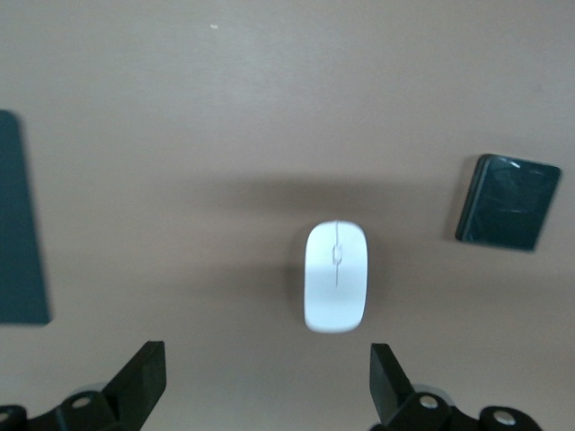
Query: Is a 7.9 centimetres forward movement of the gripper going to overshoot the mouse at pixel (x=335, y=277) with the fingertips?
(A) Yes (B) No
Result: B
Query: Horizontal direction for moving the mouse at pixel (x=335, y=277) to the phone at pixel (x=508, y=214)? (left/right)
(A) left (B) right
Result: B
